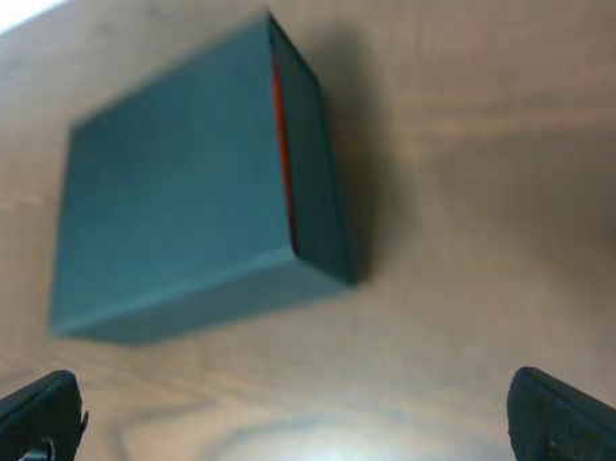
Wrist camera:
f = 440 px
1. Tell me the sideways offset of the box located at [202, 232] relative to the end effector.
Around 4.9 centimeters to the left.
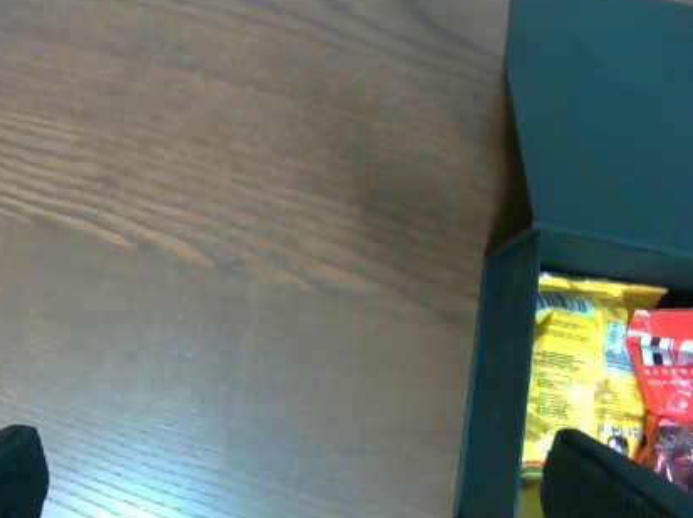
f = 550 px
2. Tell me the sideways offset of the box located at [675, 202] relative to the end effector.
Around 23.8 centimeters to the right.
